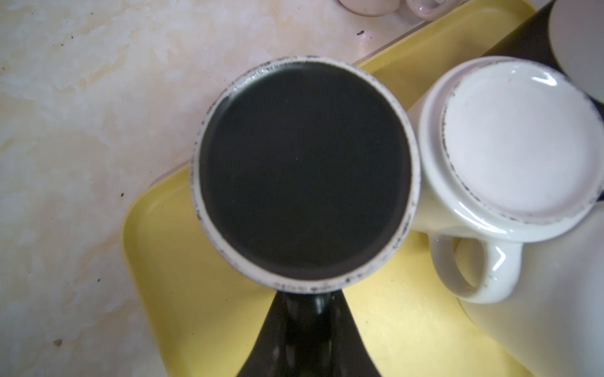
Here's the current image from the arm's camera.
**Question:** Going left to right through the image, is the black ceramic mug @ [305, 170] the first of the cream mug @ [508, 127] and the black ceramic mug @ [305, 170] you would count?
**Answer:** yes

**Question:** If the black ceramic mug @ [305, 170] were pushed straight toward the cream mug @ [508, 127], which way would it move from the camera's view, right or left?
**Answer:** right

